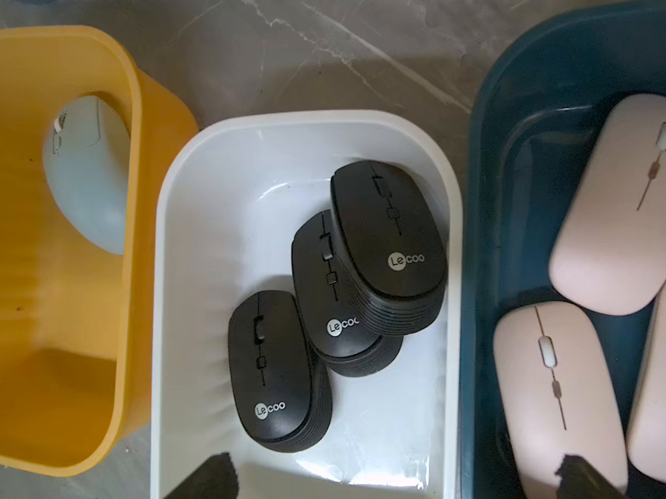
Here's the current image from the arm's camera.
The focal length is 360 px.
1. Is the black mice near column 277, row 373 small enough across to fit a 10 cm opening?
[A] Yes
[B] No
A
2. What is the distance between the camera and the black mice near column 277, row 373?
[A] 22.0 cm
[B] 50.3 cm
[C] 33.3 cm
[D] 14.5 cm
A
